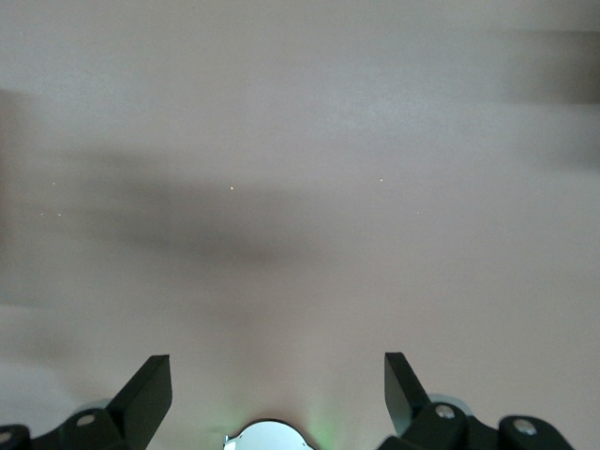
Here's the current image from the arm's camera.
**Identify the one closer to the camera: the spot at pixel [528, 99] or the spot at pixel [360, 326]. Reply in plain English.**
In this photo, of the spot at pixel [528, 99] and the spot at pixel [360, 326], the one closer to the camera is the spot at pixel [528, 99].

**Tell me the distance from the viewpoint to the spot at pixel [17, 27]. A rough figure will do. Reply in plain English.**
The range from the camera to the spot at pixel [17, 27] is 564 mm.

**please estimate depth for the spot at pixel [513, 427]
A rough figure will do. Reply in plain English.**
The spot at pixel [513, 427] sits 94 mm from the camera.

